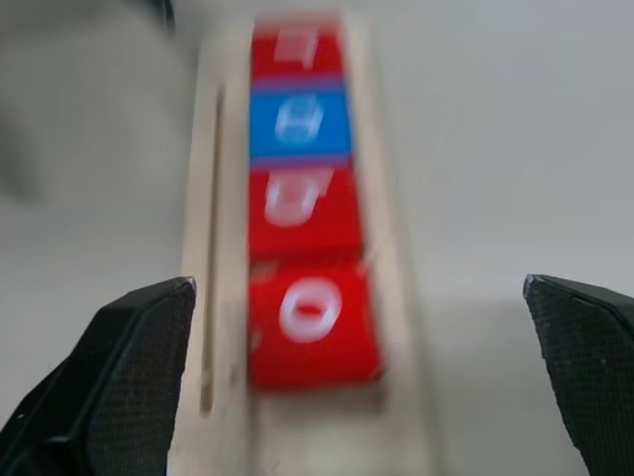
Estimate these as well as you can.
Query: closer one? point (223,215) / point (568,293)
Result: Point (568,293)
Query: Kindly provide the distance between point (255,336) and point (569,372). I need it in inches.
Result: 2.5 inches
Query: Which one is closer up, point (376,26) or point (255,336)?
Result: Point (255,336)
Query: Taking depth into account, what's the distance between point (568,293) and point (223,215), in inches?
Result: 3.4 inches
